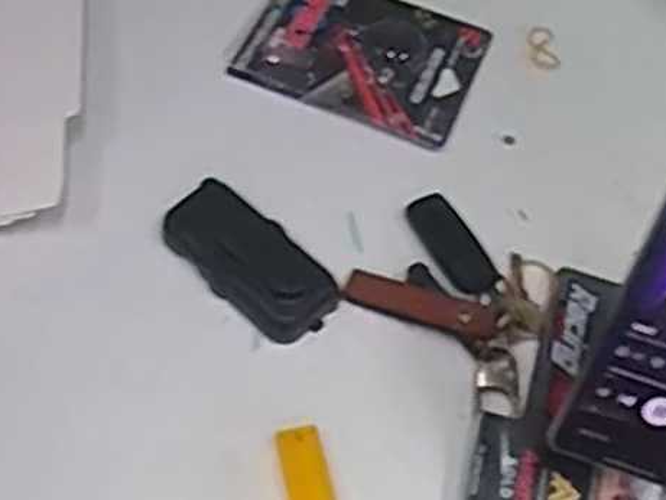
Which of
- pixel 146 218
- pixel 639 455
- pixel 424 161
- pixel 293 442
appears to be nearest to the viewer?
pixel 639 455

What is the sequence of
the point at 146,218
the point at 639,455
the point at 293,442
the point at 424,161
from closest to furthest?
the point at 639,455 < the point at 293,442 < the point at 146,218 < the point at 424,161

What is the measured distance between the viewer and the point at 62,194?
0.54m

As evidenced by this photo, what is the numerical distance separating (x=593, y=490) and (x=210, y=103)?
324 mm

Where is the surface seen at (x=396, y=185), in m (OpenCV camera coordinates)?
(0.039, -0.040, 0.587)

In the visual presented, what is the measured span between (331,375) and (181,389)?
8.1 cm

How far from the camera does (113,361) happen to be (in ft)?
1.66

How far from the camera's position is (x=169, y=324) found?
51.7 centimetres

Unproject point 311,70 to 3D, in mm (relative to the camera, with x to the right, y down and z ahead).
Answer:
(-14, -118, 621)

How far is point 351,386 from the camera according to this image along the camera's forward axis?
507 millimetres

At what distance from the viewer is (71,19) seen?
608mm

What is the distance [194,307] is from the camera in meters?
0.52

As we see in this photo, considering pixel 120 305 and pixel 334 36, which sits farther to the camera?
pixel 334 36

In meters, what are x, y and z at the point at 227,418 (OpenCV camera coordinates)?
(-0.055, 0.087, 0.489)

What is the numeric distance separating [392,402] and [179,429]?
0.369 feet

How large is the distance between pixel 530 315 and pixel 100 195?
0.843 feet

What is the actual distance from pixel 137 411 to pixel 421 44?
0.32m

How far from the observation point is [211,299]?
52.8cm

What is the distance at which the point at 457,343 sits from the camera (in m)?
0.53

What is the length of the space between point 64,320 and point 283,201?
14.7 centimetres

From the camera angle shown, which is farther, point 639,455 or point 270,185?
point 270,185

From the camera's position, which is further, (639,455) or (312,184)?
(312,184)

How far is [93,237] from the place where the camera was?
537 mm
